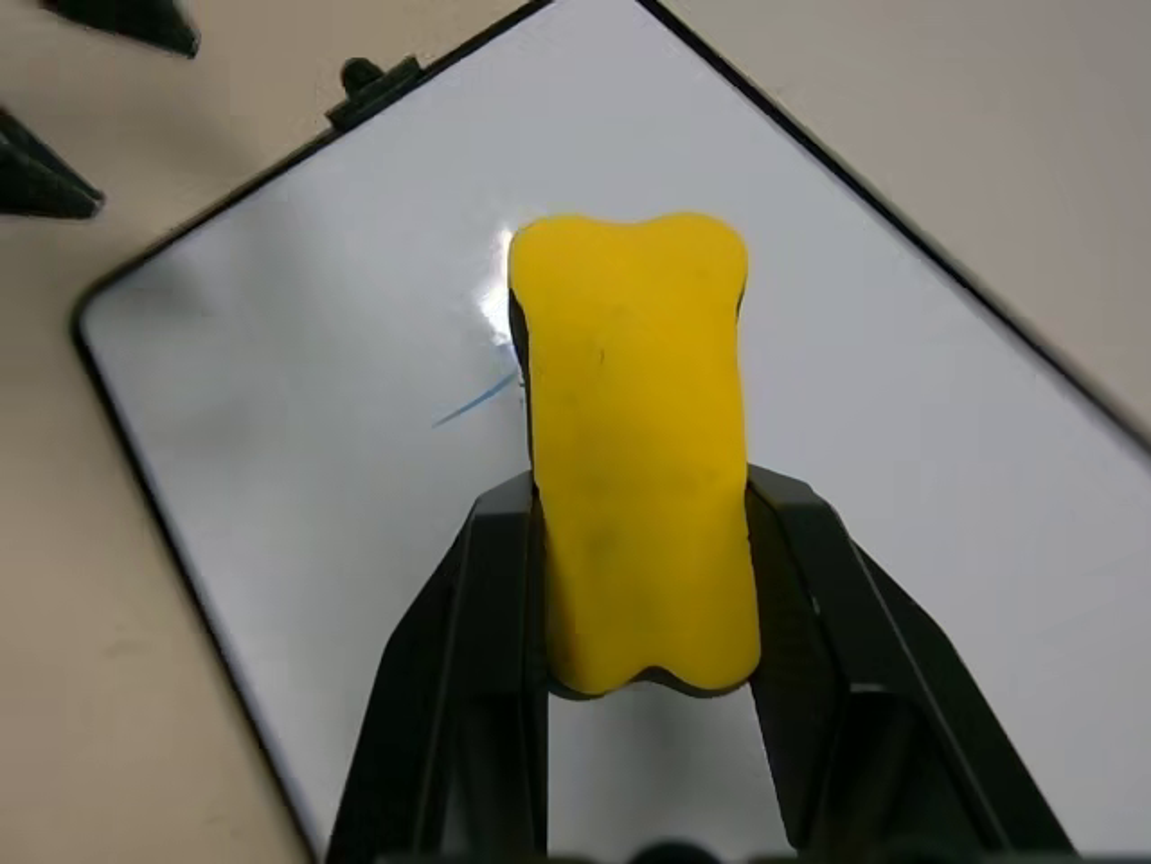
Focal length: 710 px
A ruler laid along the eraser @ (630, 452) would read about 6.0 cm.
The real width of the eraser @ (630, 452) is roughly 2.7 cm.
